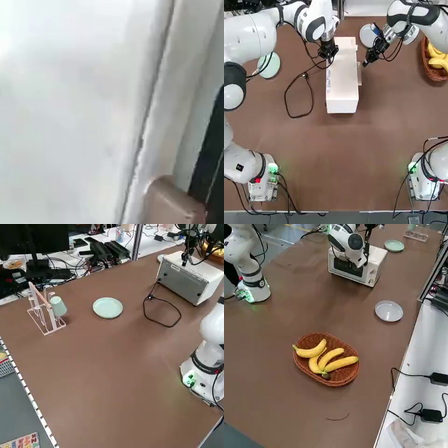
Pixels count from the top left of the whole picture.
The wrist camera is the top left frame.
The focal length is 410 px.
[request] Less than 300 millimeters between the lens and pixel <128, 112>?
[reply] Yep
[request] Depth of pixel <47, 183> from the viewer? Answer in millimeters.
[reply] About 215 millimeters
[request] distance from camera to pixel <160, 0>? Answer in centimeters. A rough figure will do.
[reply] About 15 centimeters
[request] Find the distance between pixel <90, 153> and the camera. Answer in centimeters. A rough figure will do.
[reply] About 18 centimeters
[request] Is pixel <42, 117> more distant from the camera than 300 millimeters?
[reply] Nope
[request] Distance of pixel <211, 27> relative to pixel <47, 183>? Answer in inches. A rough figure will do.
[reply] About 4 inches
